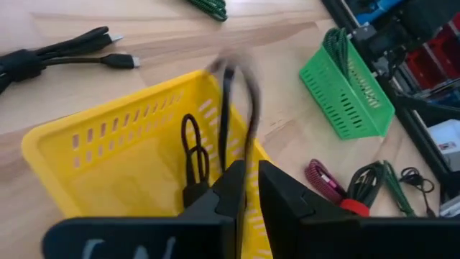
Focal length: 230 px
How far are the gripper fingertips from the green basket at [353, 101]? 10.3 inches away.
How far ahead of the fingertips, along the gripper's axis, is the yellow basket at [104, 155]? Something like 1.4 inches.
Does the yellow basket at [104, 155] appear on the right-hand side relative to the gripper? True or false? False.
